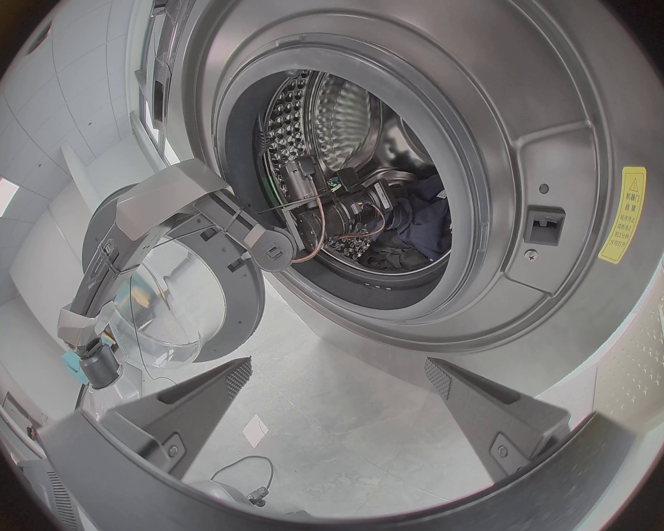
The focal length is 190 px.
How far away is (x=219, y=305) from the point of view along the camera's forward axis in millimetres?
354

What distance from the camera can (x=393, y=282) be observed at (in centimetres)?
27.4

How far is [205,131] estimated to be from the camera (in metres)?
0.18

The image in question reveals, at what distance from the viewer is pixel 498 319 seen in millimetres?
121

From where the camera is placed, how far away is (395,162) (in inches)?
13.81

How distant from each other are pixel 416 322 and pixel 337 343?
39.0 cm

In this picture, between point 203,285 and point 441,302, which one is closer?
point 441,302

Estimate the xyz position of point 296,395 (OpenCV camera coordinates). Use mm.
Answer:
(-115, 418, 522)

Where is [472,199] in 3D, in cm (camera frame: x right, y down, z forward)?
(7.6, -3.5, 8.3)

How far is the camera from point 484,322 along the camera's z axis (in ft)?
0.44

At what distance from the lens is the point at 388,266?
311 mm

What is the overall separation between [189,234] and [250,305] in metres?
0.19

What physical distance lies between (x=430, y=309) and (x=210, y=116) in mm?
320

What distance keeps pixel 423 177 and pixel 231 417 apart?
3.125 feet

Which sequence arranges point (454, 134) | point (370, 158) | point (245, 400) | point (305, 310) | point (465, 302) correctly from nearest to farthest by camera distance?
1. point (454, 134)
2. point (465, 302)
3. point (370, 158)
4. point (305, 310)
5. point (245, 400)

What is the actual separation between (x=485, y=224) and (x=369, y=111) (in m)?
0.35

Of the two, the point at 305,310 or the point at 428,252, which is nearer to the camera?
the point at 428,252

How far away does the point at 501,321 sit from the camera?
0.393 feet

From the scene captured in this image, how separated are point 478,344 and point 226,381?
221 mm

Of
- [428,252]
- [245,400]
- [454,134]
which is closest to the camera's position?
[454,134]

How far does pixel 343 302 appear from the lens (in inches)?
12.08

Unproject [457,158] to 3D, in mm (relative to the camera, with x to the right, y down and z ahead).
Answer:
(62, -54, 74)

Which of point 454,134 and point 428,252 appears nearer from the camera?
point 454,134
